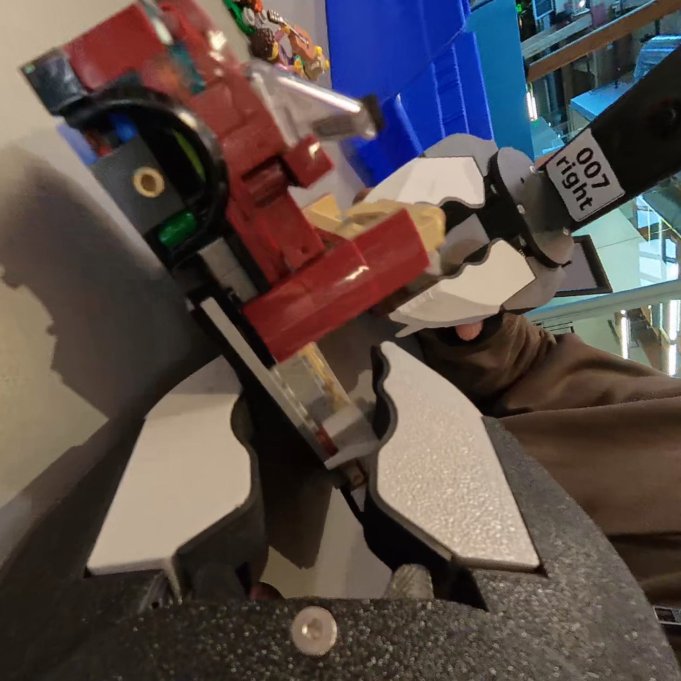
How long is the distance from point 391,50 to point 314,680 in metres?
0.356

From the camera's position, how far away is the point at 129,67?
0.235 feet

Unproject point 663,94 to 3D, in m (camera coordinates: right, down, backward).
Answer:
(0.138, -0.104, -0.184)

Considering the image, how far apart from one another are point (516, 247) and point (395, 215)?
0.466 feet

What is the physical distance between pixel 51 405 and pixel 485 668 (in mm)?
108

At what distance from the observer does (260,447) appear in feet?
0.517

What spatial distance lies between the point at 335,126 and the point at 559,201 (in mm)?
205

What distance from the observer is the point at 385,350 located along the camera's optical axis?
0.121 meters

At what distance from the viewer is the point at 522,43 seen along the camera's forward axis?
4.904 meters

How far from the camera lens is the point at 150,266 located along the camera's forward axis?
0.130m

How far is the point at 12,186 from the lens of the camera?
0.319 feet

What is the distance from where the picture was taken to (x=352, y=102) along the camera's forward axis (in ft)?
0.279

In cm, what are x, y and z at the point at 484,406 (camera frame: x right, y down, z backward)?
(16.4, 8.1, -44.0)

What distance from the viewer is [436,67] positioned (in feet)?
1.715

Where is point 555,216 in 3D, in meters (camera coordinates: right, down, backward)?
(0.121, -0.068, -0.231)

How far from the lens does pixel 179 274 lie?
86 millimetres

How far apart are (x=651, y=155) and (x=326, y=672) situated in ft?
0.805

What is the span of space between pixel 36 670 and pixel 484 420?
92 mm
